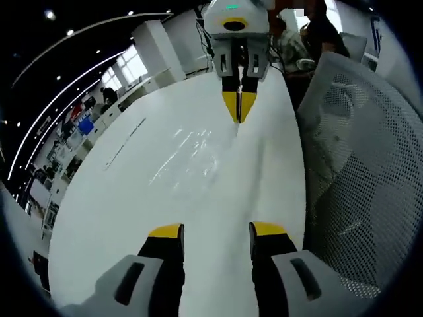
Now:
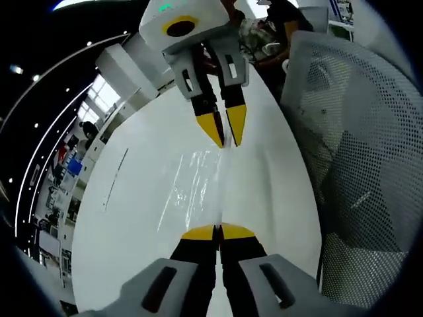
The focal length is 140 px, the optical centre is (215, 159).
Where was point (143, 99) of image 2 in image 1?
[170, 79]
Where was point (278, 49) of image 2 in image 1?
[311, 67]
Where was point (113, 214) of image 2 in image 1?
[110, 174]
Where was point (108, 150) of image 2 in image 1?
[123, 118]
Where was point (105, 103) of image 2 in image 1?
[131, 74]
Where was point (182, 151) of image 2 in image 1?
[191, 130]
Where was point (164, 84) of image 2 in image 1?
[193, 71]
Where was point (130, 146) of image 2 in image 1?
[148, 117]
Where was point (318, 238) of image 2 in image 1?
[295, 244]
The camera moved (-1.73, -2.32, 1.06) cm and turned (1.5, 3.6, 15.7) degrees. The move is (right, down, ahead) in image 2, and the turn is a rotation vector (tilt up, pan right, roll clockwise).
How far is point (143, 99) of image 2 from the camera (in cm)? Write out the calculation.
Match in image 1: (170, 79)
Lens distortion: too large to triangulate
Estimated depth ≈ 336.8 cm
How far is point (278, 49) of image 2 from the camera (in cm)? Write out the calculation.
Match in image 1: (311, 67)
Lens distortion: too large to triangulate
Estimated depth ≈ 74.1 cm
